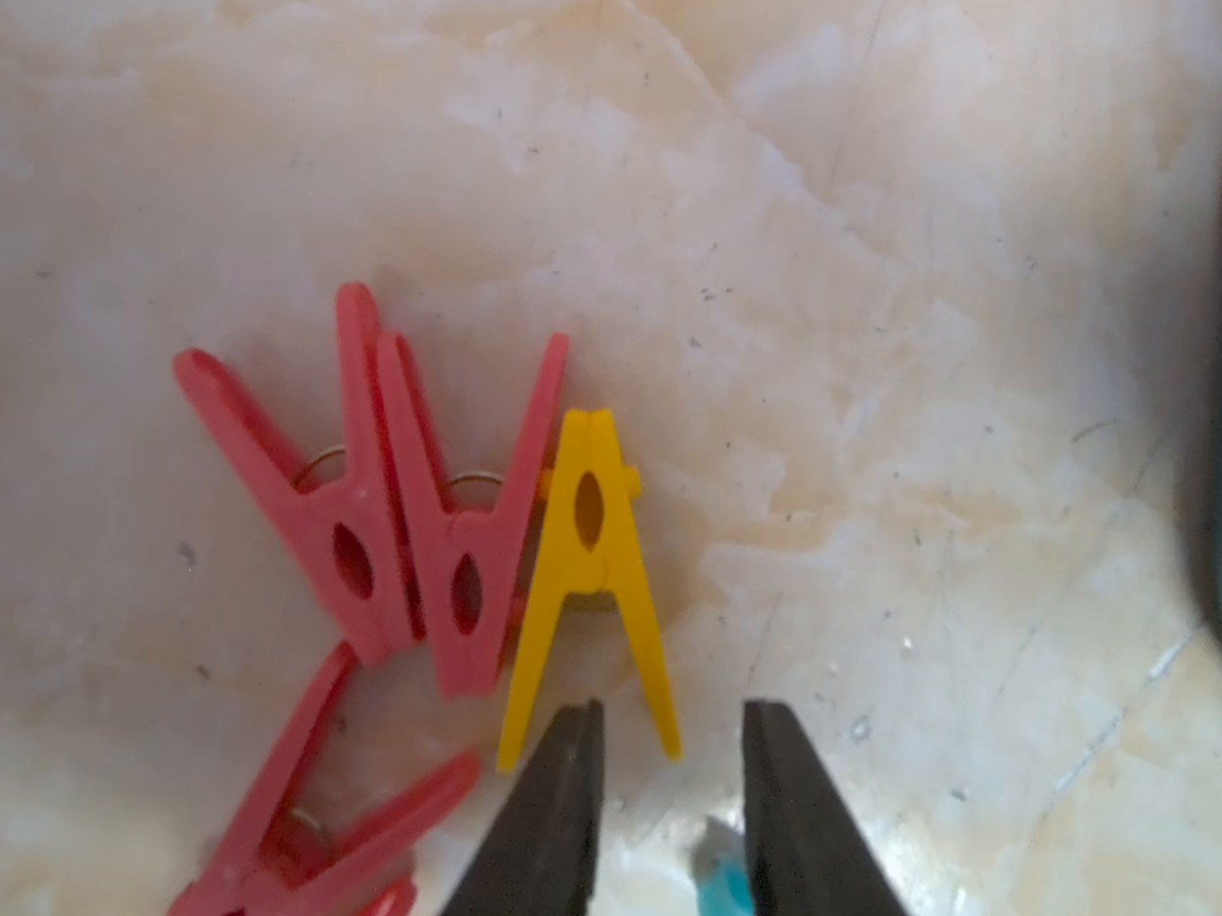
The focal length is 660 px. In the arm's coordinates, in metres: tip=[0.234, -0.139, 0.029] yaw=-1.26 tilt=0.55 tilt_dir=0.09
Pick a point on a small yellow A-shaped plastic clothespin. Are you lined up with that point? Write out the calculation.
Small yellow A-shaped plastic clothespin: pixel (595, 560)
Spot straight below the gripper: (654, 689)
Gap right in the picture ≈ -0.010 m
Gap up in the picture ≈ 0.021 m
Picture right, in the arm's axes = (cos(yaw), sin(yaw)) = (cos(-1.26), sin(-1.26)) = (0.306, -0.952)
Picture up, in the arm's axes = (-sin(yaw), cos(yaw)) = (0.952, 0.306)
Move = gap right × picture right + gap up × picture up = -0.010 × (0.306, -0.952) + 0.021 × (0.952, 0.306) = (0.017, 0.016) m
Target = tip + move = (0.234, -0.139) + (0.017, 0.016) = (0.251, -0.123) m
Distance to move = √(0.017² + 0.016²) = 0.023 m
Lined up (within 0.02 m)? 0.023 ≥ 0.02, so no
